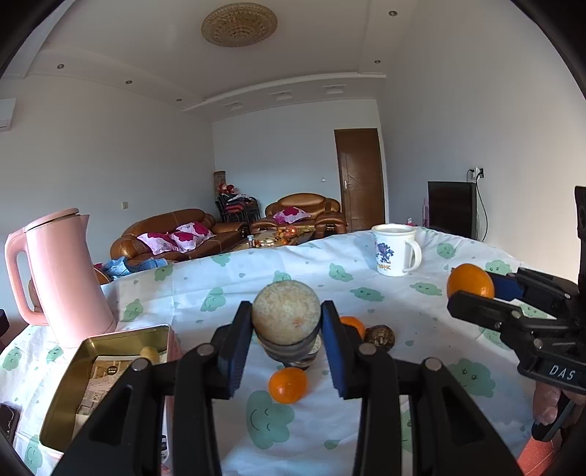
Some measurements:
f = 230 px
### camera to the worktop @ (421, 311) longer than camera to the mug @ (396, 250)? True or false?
false

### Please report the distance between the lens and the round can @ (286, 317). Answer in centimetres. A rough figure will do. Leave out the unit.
11

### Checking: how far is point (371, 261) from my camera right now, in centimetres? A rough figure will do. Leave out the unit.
50

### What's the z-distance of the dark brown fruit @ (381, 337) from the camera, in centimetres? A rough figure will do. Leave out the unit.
23

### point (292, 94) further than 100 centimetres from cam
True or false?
true

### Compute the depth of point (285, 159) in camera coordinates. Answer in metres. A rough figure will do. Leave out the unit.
4.27

